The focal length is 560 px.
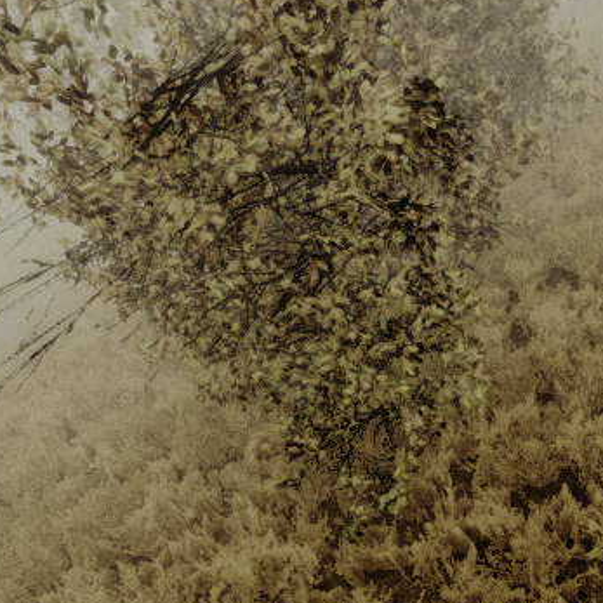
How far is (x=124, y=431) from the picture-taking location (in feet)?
22.2

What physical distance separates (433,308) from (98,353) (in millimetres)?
6682

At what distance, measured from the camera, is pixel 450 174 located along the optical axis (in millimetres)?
3667

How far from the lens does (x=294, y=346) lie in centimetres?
405

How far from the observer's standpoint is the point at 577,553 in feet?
12.0

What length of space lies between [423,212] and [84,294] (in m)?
10.9

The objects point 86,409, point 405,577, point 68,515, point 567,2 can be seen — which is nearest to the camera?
point 405,577

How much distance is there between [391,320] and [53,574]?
14.5 ft

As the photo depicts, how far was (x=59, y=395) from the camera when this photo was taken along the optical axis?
8287 mm

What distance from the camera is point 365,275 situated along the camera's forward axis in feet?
13.2

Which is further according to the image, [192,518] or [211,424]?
[211,424]

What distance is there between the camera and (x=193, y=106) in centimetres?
277

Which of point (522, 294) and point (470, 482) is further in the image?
point (522, 294)

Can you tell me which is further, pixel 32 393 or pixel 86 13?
pixel 32 393

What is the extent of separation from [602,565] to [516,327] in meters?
3.37

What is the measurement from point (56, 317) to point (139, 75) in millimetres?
8695

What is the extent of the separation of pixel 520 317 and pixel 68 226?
48.9 feet

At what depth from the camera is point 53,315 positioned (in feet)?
38.6

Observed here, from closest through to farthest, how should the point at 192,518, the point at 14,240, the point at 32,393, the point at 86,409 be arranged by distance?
the point at 192,518, the point at 86,409, the point at 32,393, the point at 14,240

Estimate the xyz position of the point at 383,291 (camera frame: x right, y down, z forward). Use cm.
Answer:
(56, -5, 372)

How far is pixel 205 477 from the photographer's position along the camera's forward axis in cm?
618

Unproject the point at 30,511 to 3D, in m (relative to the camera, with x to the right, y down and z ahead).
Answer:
(-2.78, 2.24, 6.05)

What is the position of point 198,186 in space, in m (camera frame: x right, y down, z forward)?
(-0.49, -0.55, 3.11)
